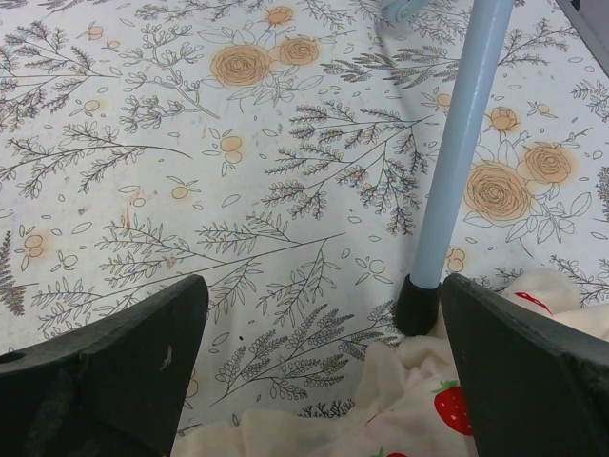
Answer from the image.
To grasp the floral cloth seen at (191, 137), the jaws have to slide left.
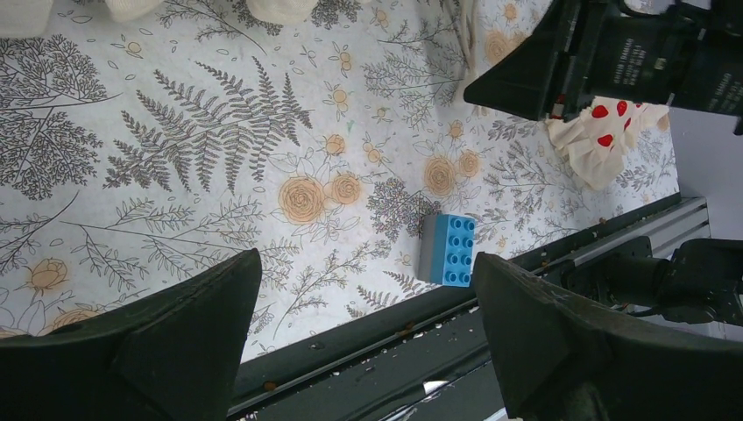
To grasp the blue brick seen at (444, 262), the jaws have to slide right.
